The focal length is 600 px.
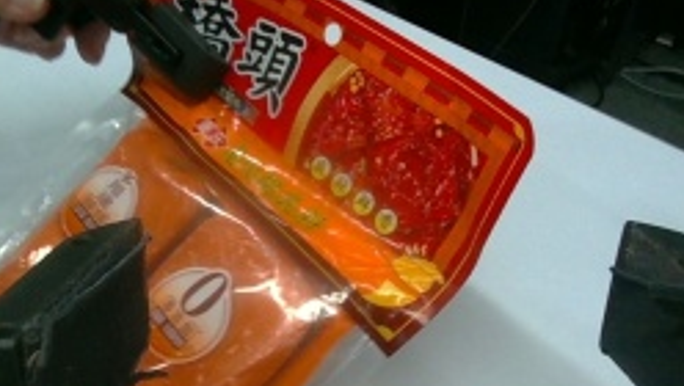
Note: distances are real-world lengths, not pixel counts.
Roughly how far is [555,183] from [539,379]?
6.36 inches

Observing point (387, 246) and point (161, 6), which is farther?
point (161, 6)

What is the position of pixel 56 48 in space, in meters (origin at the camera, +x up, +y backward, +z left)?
(0.070, -0.286, 0.138)

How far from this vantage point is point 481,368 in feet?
0.912

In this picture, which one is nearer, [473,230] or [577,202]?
[473,230]

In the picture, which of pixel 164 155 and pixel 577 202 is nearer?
pixel 164 155

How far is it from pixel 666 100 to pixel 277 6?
1.895 m

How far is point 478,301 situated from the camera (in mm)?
310

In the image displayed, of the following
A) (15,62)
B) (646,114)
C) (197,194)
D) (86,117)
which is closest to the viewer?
(197,194)

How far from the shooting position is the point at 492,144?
0.662 feet

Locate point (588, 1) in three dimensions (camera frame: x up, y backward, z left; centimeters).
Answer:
(52.2, -170.0, -67.3)

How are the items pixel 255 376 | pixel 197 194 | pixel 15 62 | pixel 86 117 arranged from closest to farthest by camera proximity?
pixel 255 376 → pixel 197 194 → pixel 86 117 → pixel 15 62

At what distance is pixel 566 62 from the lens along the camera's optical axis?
1744 millimetres

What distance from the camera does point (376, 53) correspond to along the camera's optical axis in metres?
0.219

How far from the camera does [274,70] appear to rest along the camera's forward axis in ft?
0.786

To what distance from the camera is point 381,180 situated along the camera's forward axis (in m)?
0.223

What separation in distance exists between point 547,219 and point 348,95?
0.195m

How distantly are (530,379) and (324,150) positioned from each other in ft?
0.473

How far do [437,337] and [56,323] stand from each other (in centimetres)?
24.3

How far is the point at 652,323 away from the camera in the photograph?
0.082 m

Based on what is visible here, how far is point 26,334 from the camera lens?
63 millimetres

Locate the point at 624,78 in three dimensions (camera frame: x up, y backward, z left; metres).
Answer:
(0.354, -1.931, -0.880)

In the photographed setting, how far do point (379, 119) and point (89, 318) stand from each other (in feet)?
0.523
